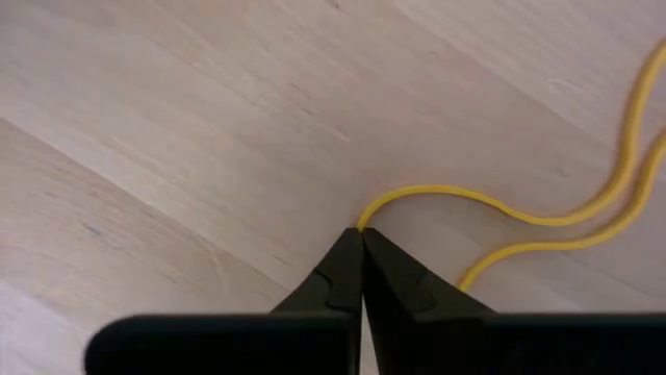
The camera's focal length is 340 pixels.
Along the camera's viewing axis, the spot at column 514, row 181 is 11 cm out.
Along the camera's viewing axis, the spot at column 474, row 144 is 11 cm out.
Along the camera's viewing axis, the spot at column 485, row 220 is 11 cm out.
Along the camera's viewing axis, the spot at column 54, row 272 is 11 cm out.
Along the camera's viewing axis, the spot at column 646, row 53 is 10 cm out.
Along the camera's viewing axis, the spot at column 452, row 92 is 10 cm out.
